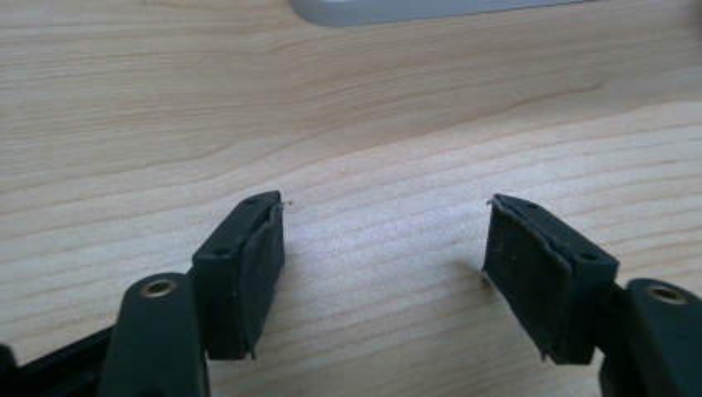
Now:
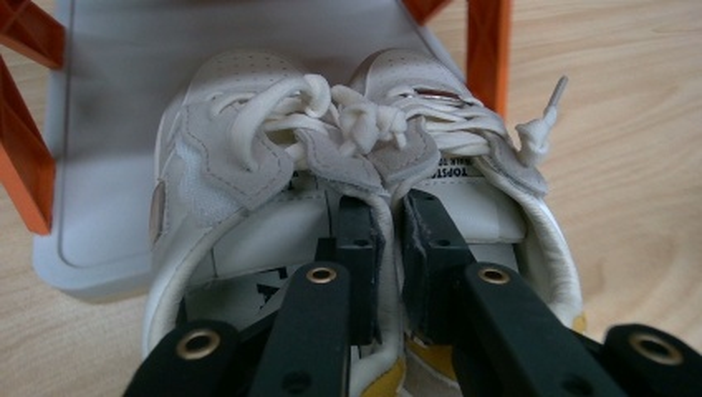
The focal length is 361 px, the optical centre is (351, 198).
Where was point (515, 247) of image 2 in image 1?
out of view
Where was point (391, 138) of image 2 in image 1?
out of view
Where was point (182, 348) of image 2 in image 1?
on the gripper
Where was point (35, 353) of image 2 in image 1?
[296, 54]
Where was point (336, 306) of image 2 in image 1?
on the gripper
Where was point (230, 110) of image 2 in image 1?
out of view
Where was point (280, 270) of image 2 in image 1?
out of view
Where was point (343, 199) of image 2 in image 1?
moved
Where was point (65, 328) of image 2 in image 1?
[316, 42]
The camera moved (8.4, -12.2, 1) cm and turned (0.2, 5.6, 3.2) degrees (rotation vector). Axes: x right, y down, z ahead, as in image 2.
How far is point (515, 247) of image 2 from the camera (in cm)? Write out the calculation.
Same point in image 1: out of view, so can't triangulate
Estimated depth ≈ 11.7 cm
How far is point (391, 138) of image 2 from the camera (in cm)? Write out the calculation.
Same point in image 1: out of view, so can't triangulate
Estimated depth ≈ 10.5 cm
